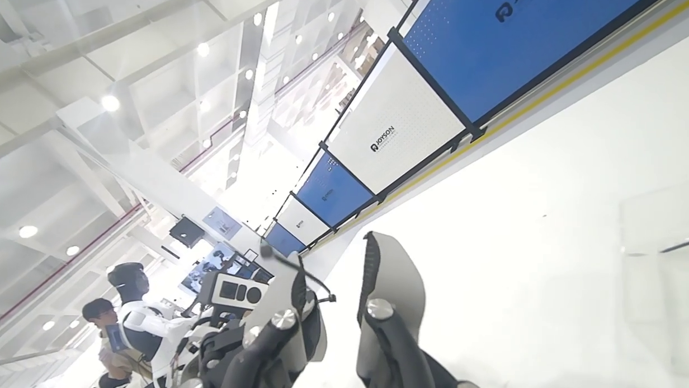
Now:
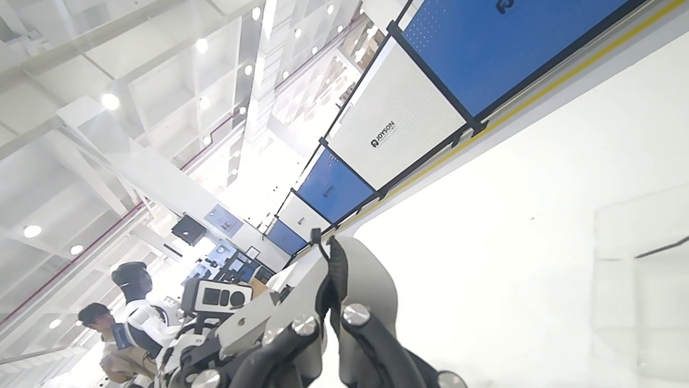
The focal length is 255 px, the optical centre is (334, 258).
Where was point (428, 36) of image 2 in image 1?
[428, 42]
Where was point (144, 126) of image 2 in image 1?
[144, 128]
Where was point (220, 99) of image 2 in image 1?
[220, 102]
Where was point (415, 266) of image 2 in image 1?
[420, 266]
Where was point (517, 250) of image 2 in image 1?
[530, 247]
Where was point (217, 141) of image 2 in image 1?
[216, 144]
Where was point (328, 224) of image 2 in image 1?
[327, 227]
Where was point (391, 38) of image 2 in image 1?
[391, 44]
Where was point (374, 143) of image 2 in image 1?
[373, 147]
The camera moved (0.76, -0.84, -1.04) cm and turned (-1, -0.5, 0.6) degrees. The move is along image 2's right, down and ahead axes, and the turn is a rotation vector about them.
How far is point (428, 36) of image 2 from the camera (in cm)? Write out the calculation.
Match in image 1: (428, 42)
Lens distortion: small
Corrected for the turn = (428, 42) rotated by (1, 0.5, -0.6) degrees = (430, 33)
Disparity in y = 33 − 36 = -3 px, too small to triangulate
Depth by eye ≈ 178.9 cm
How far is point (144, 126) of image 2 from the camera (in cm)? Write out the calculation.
Match in image 1: (144, 128)
Lens distortion: small
Corrected for the turn = (144, 128) rotated by (1, 0.5, -0.6) degrees = (144, 125)
Disparity in y = 125 − 126 = -1 px, too small to triangulate
Depth by eye ≈ 430.1 cm
